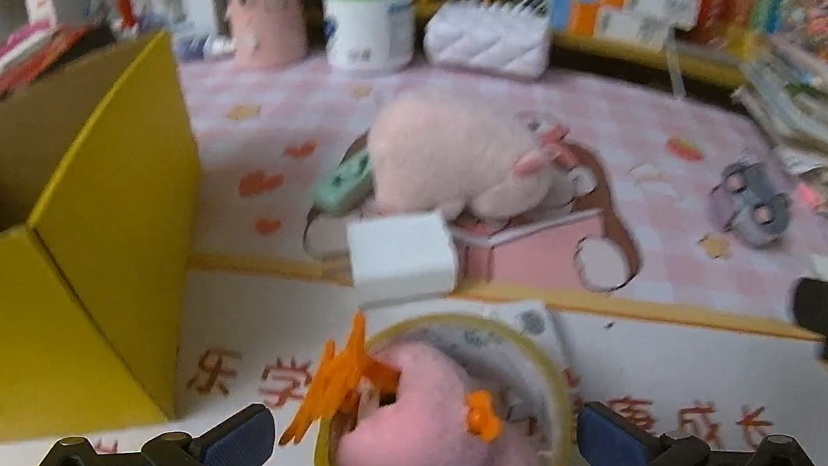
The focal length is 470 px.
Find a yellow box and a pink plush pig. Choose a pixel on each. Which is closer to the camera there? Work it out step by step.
Yellow box: pixel (61, 194), depth: about 11.7 cm
Pink plush pig: pixel (448, 154), depth: about 24.4 cm
Compare the depths: 11.7 < 24.4
Closer to the camera: yellow box
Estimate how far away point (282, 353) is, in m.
0.219
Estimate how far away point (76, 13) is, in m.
0.570
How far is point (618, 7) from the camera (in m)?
0.436
